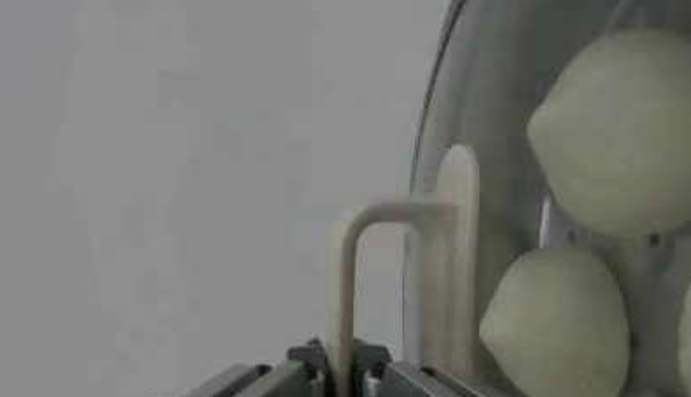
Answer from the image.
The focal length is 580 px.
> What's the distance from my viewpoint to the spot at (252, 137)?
53.2cm
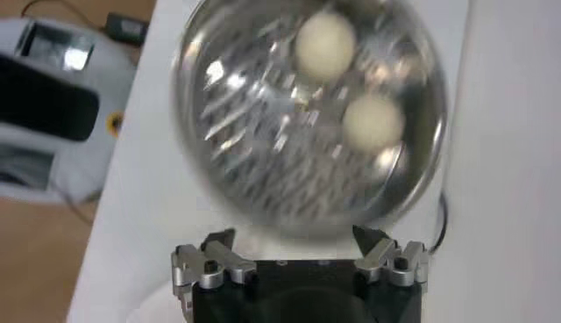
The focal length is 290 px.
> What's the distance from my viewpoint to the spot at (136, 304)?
43.7cm
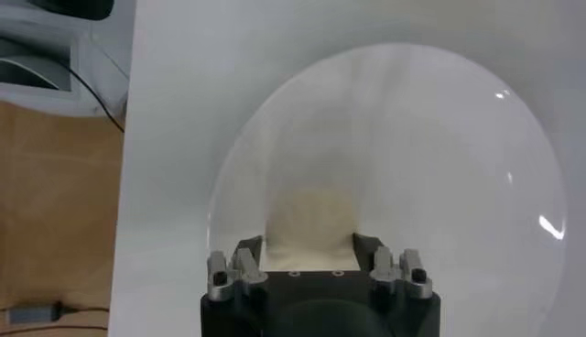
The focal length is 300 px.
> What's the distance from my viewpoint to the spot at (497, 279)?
29.6cm
